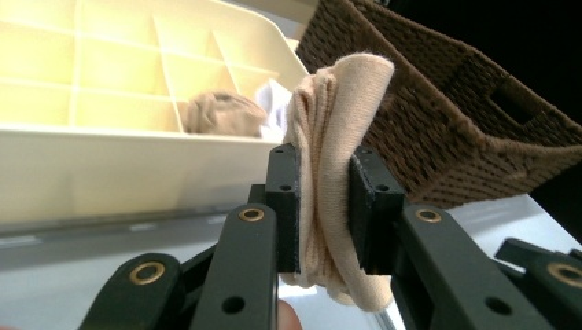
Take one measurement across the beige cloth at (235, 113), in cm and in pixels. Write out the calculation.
Physical span ≈ 5.3 cm
Edges: (187, 110), (265, 115)
Span in the image = √((265 - 187)² + (115 - 110)²) = 78 px
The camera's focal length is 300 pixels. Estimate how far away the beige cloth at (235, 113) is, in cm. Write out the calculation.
Depth = focal length × physical span / span in the image = 300 × 5.3 / 78 = 20.4 cm
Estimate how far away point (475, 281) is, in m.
0.052
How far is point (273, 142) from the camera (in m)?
0.182
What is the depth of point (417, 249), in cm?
6.2
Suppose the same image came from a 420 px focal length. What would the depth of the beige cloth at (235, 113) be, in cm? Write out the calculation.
Depth = focal length × physical span / span in the image = 420 × 5.3 / 78 = 28.5 cm
